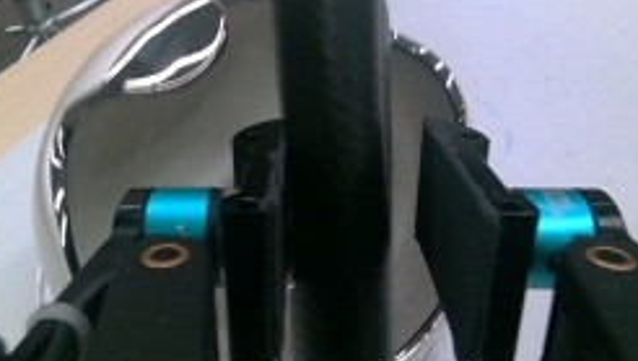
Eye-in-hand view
Input: Where along the depth axis is the black flat case at (x=335, y=87), counting from the camera? (Unit: cm) Return JSON.
Output: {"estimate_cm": 9.5}
Input: How far does the spot at (x=304, y=177) lie from the point of view of this shot? (Unit: cm) Return JSON.
Output: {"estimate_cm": 9.7}
Input: Work out how far the spot at (x=553, y=248) is from the camera's viewpoint. (Unit: cm) Return JSON.
Output: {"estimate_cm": 8.3}
